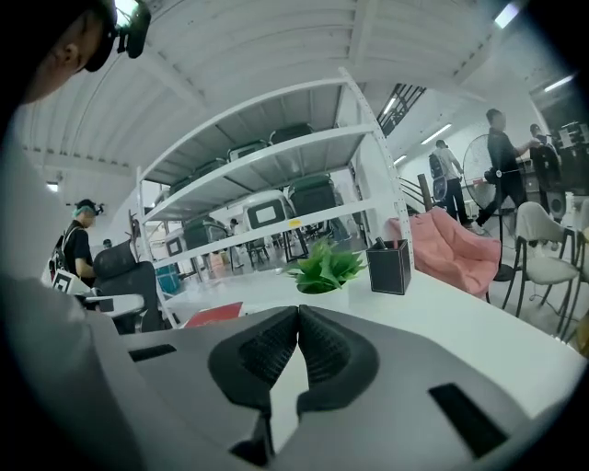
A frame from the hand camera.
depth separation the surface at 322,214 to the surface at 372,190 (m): 0.38
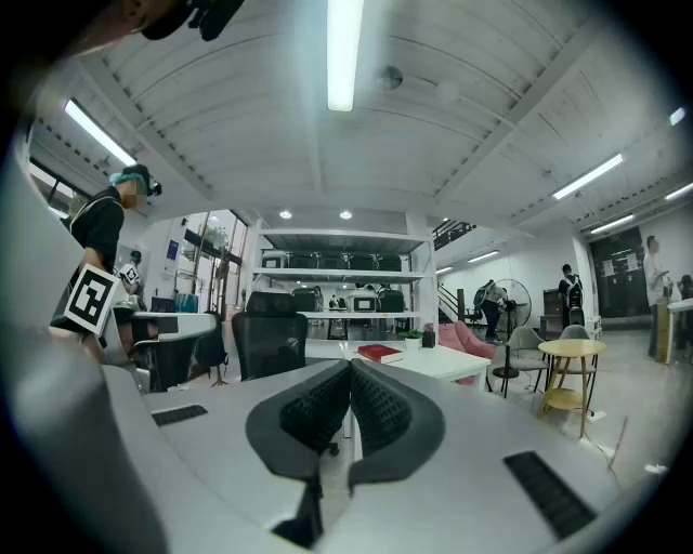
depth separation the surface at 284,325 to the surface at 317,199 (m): 1.36
